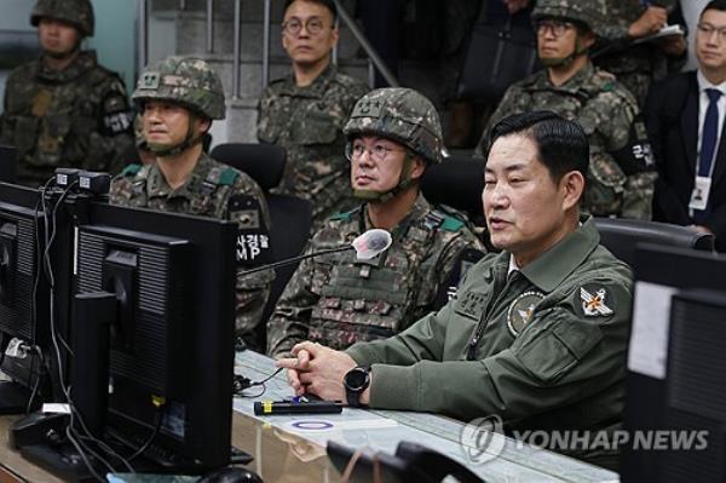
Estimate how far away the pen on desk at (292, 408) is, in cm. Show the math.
Edge pixels: (253, 408), (343, 406)
Real size ≈ 18.1 cm
Size in pixels = sqrt((343 - 253)^2 + (408 - 406)^2) = 90 px
Focal length ≈ 1300 px
Distance = focal length * real size / size in pixels = 1300 * 18.1 / 90 = 261.4 cm
